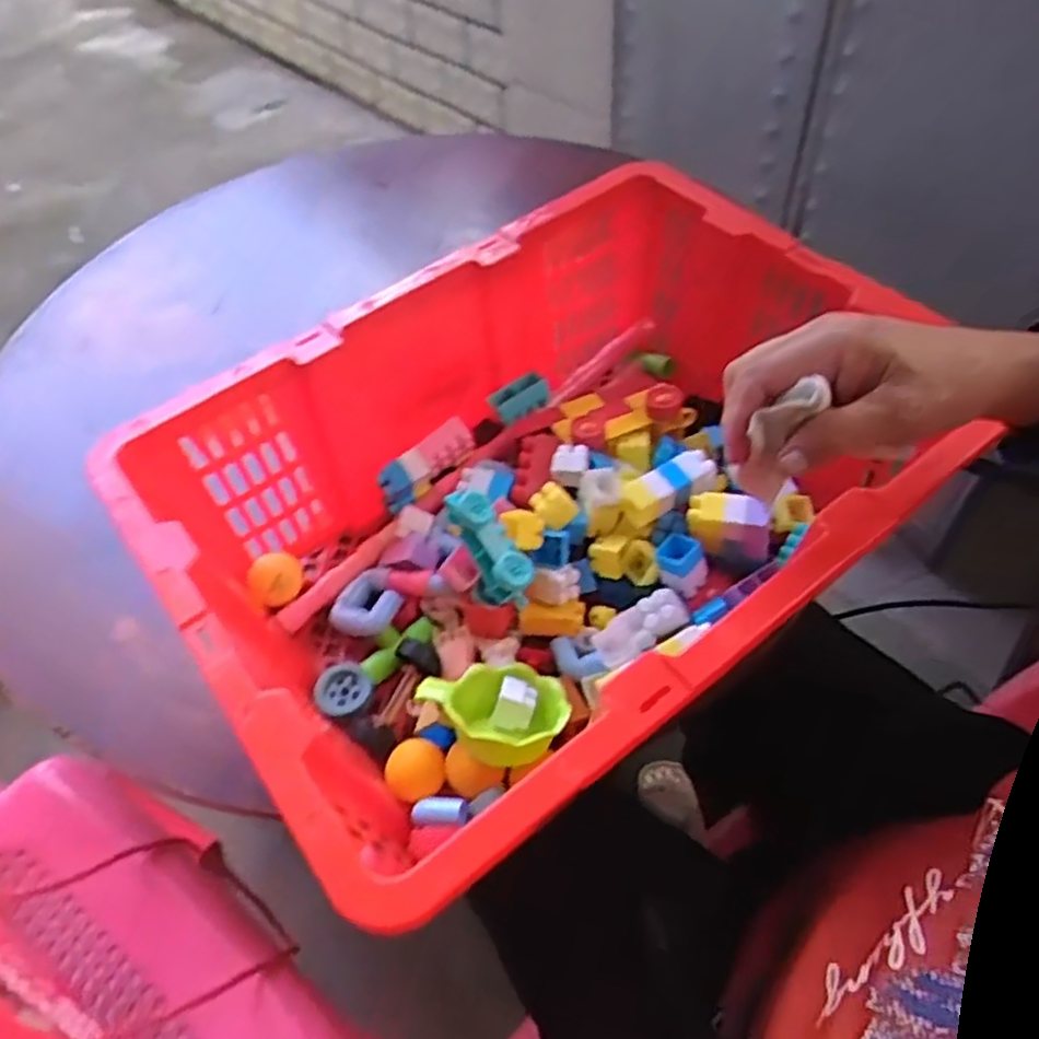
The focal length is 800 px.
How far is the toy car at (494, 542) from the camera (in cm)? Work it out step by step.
Endpoints: (472, 488), (517, 604)
True span: about 8.3 cm
Span in the image = sqrt((517 - 472)^2 + (604 - 488)^2) = 124 px
Distance from the camera = focal length * true span / span in the image = 800 * 8.3 / 124 = 53.5 cm
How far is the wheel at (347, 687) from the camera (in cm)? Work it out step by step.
Endpoints: (312, 690), (374, 690)
True span: about 4.3 cm
Span in the image = 374 - 312 = 62 px
Distance from the camera = focal length * true span / span in the image = 800 * 4.3 / 62 = 55.5 cm
